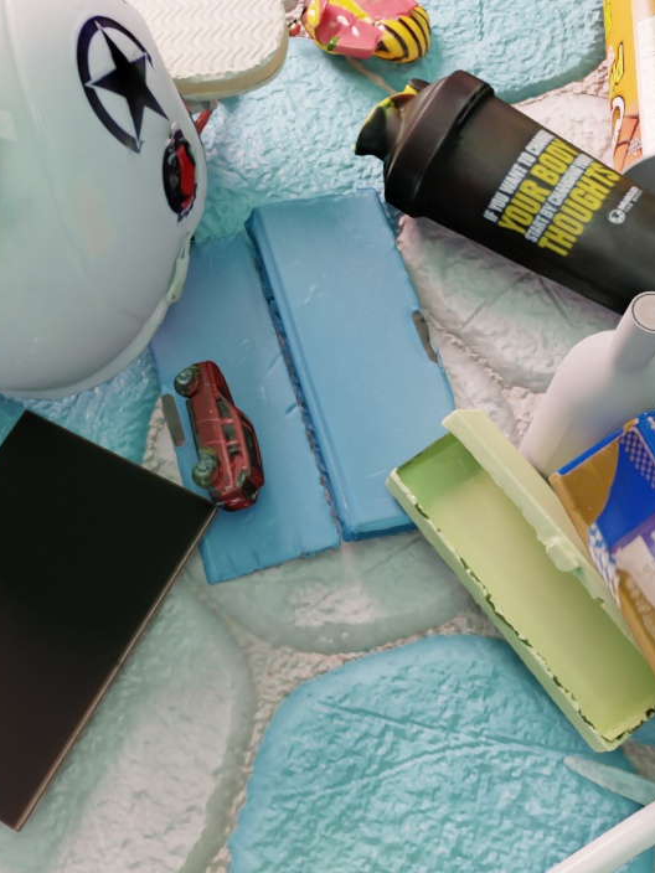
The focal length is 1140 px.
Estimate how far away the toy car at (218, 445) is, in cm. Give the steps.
Opposite edges: (205, 361), (236, 511)
Real size: about 8.9 cm
Apparent size = sqrt((236 - 205)^2 + (511 - 361)^2) = 153 px
Distance from the camera = focal length * real size / apparent size = 1140 * 8.9 / 153 = 66.3 cm
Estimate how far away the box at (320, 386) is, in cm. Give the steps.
Opposite edges: (260, 206), (355, 541)
Real size: about 21.3 cm
Apparent size = sqrt((355 - 260)^2 + (541 - 206)^2) = 348 px
Distance from the camera = focal length * real size / apparent size = 1140 * 21.3 / 348 = 69.8 cm
